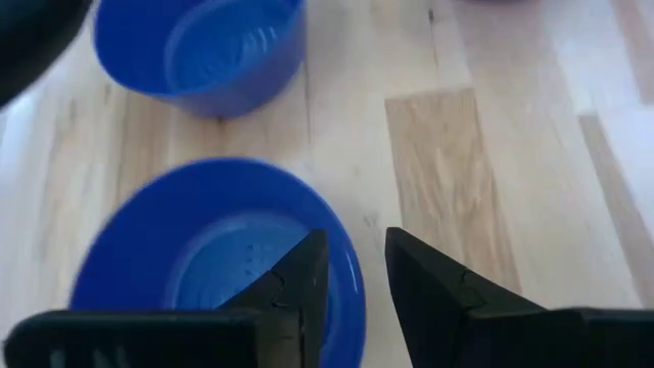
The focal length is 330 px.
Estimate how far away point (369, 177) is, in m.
0.176
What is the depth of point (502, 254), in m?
0.154
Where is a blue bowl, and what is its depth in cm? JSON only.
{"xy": [205, 54], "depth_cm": 22.1}
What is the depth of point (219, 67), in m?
0.216
